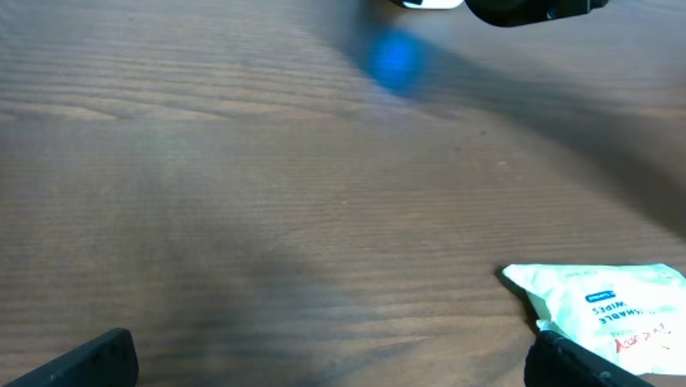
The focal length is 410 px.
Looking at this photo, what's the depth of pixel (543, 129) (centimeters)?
Looks like 37.2 cm.
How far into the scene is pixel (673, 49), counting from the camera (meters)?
I'd estimate 0.548 m.
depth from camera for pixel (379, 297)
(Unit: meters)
0.232 m from the camera.
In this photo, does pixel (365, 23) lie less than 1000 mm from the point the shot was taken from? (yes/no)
yes
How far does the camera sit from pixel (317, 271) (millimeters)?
Looks like 233 mm.
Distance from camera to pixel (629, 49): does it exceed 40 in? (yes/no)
no
